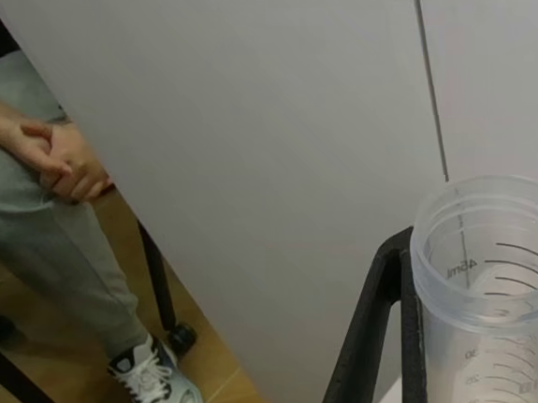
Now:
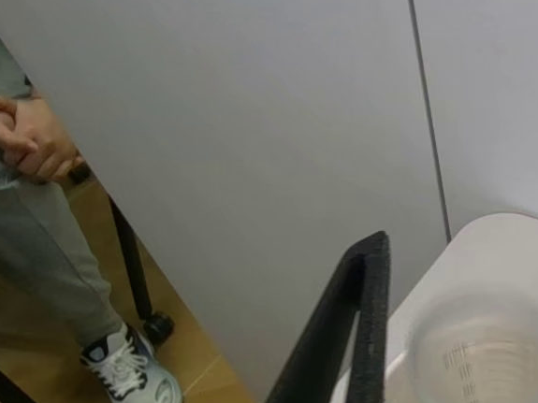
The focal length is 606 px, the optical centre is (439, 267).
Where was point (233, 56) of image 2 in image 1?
[263, 111]
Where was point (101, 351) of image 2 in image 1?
[128, 362]
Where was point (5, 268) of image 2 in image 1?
[38, 284]
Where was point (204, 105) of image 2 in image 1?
[234, 150]
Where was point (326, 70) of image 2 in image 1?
[350, 129]
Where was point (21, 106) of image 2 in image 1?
[56, 130]
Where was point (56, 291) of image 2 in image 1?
[86, 305]
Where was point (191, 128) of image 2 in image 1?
[221, 170]
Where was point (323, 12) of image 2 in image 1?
[348, 80]
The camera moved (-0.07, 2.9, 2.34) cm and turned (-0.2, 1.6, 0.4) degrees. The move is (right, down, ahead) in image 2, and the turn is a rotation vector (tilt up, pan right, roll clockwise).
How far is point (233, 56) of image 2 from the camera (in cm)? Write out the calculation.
Same point in image 1: (263, 111)
Lens distortion: small
Without the rotation = (263, 111) rotated by (0.2, -1.6, -0.4) degrees = (243, 109)
Shift in y = 109 - 56 = 53 px
Pixels from centre = 109 - 267 = -158 px
Depth = (focal length · move down - pixels from centre · move ahead) / shift = (606 · 2.9 - (-158) · 2.34) / 53 = (1757.4 - (-369.72)) / 53 = 2127.12 / 53 = 40.1 cm
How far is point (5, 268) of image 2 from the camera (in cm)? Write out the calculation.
Same point in image 1: (38, 284)
Lens distortion: too large to triangulate
Depth by eye ≈ 103.1 cm
